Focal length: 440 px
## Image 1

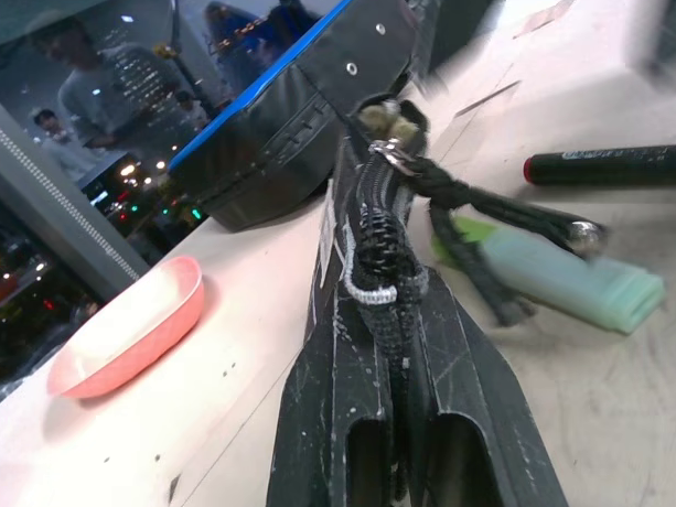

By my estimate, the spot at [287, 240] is 0.411 meters from the camera.
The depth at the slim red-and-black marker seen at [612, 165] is 0.216 meters.
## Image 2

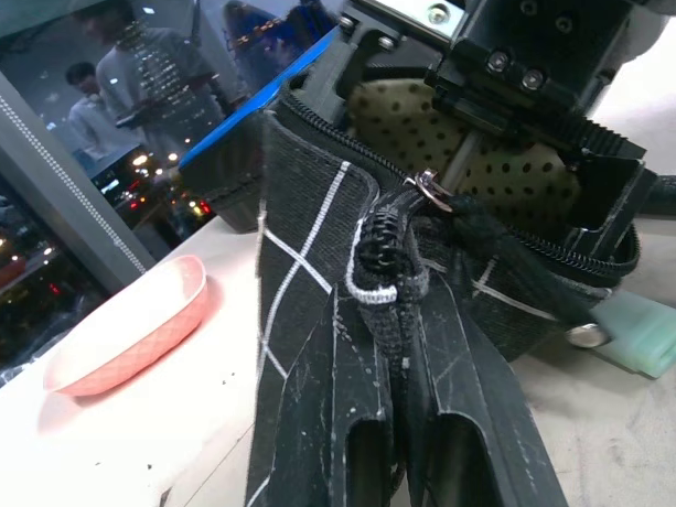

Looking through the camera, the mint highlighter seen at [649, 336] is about 0.143 meters away.
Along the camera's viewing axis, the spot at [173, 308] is 0.409 meters out.
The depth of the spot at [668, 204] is 0.195 meters.
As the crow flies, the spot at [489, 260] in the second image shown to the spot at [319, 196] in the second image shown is 0.046 meters.
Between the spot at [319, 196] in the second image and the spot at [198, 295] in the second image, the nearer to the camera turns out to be the spot at [319, 196] in the second image.
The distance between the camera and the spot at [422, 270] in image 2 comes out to 0.077 meters.
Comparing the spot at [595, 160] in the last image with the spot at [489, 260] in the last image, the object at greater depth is the spot at [595, 160] in the last image.
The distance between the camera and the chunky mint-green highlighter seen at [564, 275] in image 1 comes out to 0.173 meters.
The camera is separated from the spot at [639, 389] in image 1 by 0.131 meters.
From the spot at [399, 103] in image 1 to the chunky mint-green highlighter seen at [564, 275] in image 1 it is 0.096 meters.
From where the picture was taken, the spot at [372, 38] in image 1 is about 0.502 meters away.
